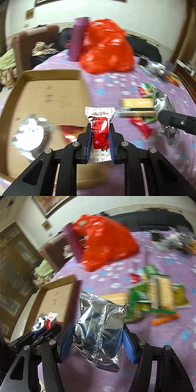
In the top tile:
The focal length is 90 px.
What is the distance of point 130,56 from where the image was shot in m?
0.376

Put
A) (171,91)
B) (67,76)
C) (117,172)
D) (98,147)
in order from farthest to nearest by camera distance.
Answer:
(171,91)
(67,76)
(117,172)
(98,147)

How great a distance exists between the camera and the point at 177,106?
0.304m

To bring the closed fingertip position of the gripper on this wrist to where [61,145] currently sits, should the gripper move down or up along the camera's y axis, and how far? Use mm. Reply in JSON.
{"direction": "down", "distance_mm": 48}

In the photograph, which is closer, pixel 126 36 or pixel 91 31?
pixel 91 31

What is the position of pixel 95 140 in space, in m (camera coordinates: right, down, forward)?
(-0.003, 0.050, 0.101)

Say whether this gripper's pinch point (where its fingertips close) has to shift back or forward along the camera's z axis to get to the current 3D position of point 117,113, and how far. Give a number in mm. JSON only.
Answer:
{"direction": "forward", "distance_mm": 107}

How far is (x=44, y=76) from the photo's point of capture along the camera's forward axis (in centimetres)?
26.3

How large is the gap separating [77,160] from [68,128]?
0.301 feet

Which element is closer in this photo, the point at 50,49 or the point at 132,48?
the point at 50,49

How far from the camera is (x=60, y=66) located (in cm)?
34.4

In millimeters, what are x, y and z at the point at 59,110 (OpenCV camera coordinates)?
(-91, 28, 204)

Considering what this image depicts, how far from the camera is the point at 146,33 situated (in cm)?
122.8

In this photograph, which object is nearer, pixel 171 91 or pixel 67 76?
pixel 67 76

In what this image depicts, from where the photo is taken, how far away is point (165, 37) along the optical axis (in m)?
1.142

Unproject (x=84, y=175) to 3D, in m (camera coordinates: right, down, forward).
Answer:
(-0.025, 0.134, 0.117)

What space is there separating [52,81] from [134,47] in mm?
1496

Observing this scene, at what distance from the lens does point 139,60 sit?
518 mm

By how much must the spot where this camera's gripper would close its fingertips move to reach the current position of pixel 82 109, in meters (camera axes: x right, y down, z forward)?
(-0.041, -0.013, 0.094)

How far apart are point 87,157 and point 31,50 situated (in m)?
1.470

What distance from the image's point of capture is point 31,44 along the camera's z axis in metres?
0.878

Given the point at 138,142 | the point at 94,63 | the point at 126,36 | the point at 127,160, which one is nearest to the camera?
the point at 127,160

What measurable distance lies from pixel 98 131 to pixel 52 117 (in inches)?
5.10

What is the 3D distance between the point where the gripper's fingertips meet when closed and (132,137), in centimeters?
11.1

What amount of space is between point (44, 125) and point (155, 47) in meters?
1.827

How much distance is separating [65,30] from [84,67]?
1.496 metres

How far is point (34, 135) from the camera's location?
0.410ft
